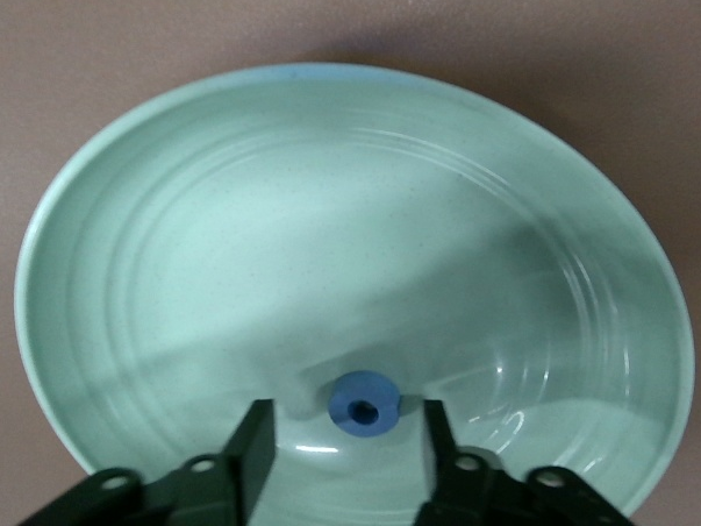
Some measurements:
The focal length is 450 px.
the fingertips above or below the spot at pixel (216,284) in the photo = below
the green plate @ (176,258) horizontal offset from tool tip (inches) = 2.1 to the left
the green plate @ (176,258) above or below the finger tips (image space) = above
